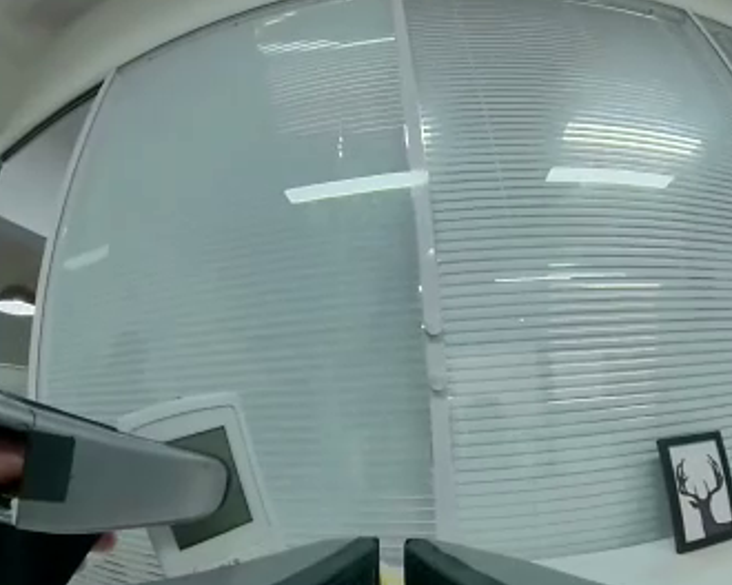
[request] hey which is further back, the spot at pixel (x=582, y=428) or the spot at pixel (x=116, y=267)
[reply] Comparing the spot at pixel (x=116, y=267) and the spot at pixel (x=582, y=428), the more distant object is the spot at pixel (x=116, y=267).
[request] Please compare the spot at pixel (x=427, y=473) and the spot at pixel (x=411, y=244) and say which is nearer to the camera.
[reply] Of the spot at pixel (x=411, y=244) and the spot at pixel (x=427, y=473), the one nearer the lens is the spot at pixel (x=427, y=473).
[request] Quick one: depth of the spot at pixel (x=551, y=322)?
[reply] In this image, the depth of the spot at pixel (x=551, y=322) is roughly 556 millimeters.
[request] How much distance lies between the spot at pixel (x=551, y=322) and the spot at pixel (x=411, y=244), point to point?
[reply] The estimated distance from the spot at pixel (x=411, y=244) to the spot at pixel (x=551, y=322) is 298 millimeters.
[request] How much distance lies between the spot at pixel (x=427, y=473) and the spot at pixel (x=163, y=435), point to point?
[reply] The spot at pixel (x=163, y=435) lies at a distance from the spot at pixel (x=427, y=473) of about 496 millimeters.
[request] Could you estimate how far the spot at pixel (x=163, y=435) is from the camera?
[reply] The range from the camera to the spot at pixel (x=163, y=435) is 119 millimeters.
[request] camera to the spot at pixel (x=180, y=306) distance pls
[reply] Looking through the camera, the spot at pixel (x=180, y=306) is about 724 millimeters away.
